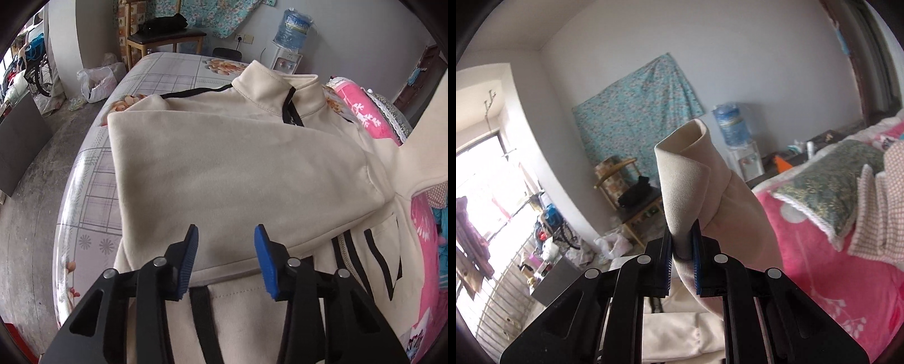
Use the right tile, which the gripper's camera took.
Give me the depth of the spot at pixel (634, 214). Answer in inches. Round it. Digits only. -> 47
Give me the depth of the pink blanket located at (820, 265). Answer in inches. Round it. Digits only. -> 10
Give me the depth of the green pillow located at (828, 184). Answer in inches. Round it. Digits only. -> 14
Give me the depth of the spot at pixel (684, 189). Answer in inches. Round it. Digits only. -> 4
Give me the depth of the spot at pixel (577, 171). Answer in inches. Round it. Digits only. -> 62
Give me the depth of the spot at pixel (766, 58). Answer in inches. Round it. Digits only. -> 51
